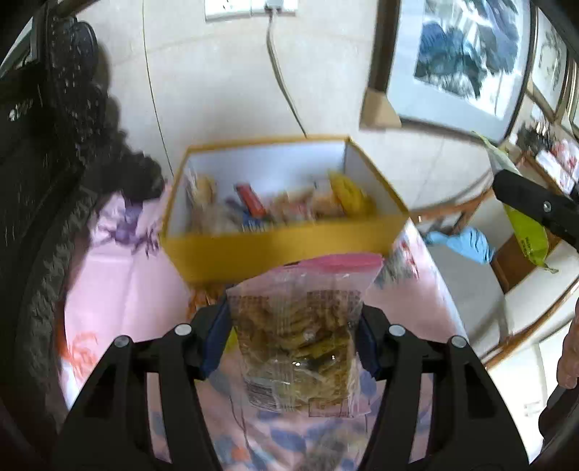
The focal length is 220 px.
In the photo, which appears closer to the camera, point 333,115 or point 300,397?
point 300,397

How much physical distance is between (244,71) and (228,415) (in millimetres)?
563

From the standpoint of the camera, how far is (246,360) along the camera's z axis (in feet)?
0.294

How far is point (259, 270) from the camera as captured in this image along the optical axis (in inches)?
11.79

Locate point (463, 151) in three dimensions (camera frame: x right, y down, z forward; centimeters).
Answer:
(62.1, -28.1, 57.3)

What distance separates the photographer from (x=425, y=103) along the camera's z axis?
41.0 cm

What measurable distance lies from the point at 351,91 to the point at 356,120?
0.080 meters

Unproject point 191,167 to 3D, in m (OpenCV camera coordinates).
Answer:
(-0.186, -0.121, 0.384)

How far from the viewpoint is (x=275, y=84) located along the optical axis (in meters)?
0.385

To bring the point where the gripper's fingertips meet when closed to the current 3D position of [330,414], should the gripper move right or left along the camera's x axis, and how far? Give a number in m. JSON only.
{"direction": "right", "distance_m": 0.020}

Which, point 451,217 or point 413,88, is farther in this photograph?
point 451,217

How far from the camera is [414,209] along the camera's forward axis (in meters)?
0.769

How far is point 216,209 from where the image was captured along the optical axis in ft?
1.075

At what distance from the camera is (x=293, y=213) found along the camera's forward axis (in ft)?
1.187

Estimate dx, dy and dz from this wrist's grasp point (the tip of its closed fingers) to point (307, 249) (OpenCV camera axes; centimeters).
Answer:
(2.3, -1.2, 14.7)

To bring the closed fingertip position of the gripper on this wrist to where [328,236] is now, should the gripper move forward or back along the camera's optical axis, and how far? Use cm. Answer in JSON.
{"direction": "forward", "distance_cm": 13.4}

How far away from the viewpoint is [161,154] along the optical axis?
45.0 centimetres

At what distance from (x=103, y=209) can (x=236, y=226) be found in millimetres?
400

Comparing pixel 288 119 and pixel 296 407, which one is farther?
pixel 288 119

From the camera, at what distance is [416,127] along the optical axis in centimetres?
49.8

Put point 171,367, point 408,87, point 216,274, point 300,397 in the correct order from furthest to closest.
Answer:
point 408,87
point 216,274
point 300,397
point 171,367

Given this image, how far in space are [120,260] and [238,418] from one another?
341mm

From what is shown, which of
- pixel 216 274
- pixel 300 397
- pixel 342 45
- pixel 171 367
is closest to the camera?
pixel 171 367

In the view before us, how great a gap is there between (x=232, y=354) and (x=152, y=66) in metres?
0.533

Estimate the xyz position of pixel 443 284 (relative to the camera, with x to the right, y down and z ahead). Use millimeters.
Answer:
(280, 96, 325)

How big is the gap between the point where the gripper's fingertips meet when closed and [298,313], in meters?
0.043

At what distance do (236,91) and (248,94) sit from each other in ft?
0.082
